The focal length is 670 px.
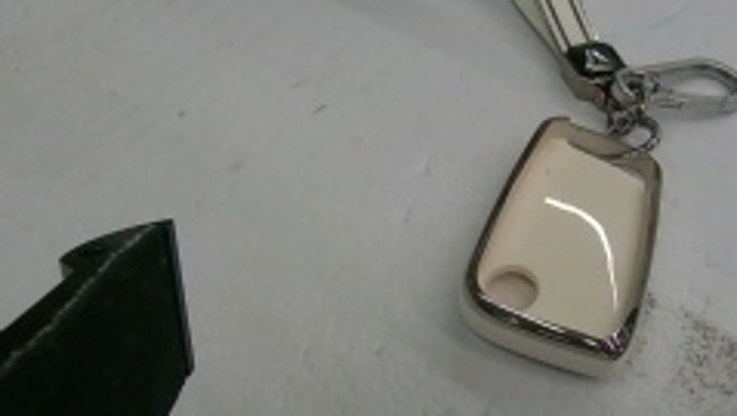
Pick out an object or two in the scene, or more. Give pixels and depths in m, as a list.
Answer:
- white key fob [562, 248]: 0.161 m

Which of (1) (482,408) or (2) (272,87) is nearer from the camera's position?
(1) (482,408)

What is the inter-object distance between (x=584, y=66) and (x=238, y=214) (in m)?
0.112

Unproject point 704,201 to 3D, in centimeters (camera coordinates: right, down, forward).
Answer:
(9.2, -0.2, 17.5)

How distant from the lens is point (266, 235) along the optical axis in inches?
7.25

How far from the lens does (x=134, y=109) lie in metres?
0.223

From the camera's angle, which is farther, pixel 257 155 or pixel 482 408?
pixel 257 155

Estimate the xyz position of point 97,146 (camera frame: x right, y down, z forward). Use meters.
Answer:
(-0.082, -0.019, 0.213)

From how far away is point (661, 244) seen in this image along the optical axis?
0.168 metres

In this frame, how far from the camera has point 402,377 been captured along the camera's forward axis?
15.3cm

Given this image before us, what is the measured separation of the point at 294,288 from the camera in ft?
0.566

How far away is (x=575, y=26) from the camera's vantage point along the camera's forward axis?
0.217 meters

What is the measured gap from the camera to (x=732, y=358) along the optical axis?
14.6 centimetres

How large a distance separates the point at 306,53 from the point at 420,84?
1.68 inches

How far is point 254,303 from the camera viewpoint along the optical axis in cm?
17.1

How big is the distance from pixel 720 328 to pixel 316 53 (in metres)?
0.152

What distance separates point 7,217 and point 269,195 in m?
0.074

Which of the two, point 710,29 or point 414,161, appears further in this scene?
point 710,29
